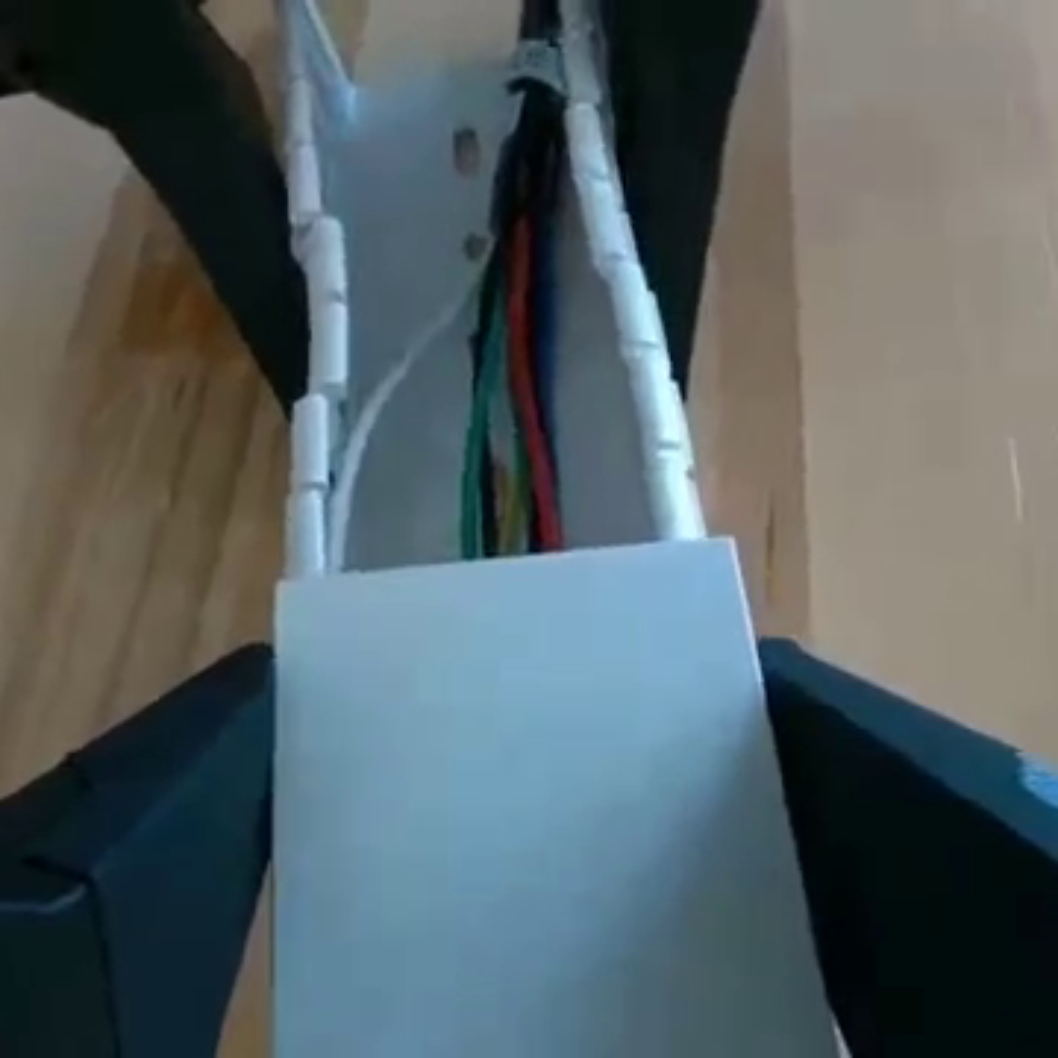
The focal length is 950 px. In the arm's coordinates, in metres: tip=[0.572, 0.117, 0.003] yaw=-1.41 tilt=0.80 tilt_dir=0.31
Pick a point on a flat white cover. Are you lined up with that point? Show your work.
Flat white cover: pixel (512, 771)
Where the gripper would land, going straight down: (540, 690)
Offset right in the picture ≈ -0.001 m
Offset up in the picture ≈ -0.013 m
Picture right, in the arm's axes = (cos(yaw), sin(yaw)) = (cos(-1.41), sin(-1.41)) = (0.160, -0.987)
Picture up, in the arm's axes = (-sin(yaw), cos(yaw)) = (0.987, 0.160)
Move = offset right · picture right + offset up · picture up = -0.001 · (0.160, -0.987) + (-0.013) · (0.987, 0.160) = (-0.013, -0.001) m
New position = tip + move = (0.572, 0.117) + (-0.013, -0.001) = (0.559, 0.116) m
Length of the move = √((-0.013)² + (-0.001)²) = 0.013 m
Lined up (within 0.02 m)? 0.013 < 0.02, so yes
